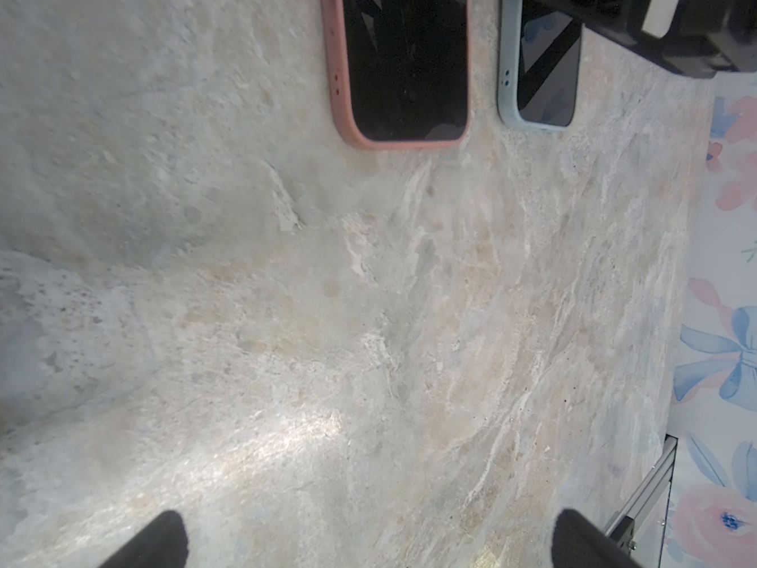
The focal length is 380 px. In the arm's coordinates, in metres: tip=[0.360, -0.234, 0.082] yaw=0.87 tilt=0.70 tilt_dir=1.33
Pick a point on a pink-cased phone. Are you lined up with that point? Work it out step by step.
Pink-cased phone: pixel (353, 137)
Where the gripper would land if lowered straight down: (255, 424)
Offset right in the image: about 0.040 m
Offset up in the image: about 0.103 m
Image right, in the arm's axes = (cos(yaw), sin(yaw)) = (cos(0.87), sin(0.87)) = (0.645, 0.764)
Image up, in the arm's axes = (-sin(yaw), cos(yaw)) = (-0.764, 0.645)
Move = offset right * image right + offset up * image up = 0.040 * (0.645, 0.764) + 0.103 * (-0.764, 0.645) = (-0.053, 0.097) m
Target = tip + move = (0.360, -0.234) + (-0.053, 0.097) = (0.307, -0.137) m
Distance to move = sqrt((-0.053)^2 + 0.097^2) = 0.111 m
Lined up (within 0.02 m)? 0.111 >= 0.02, so no
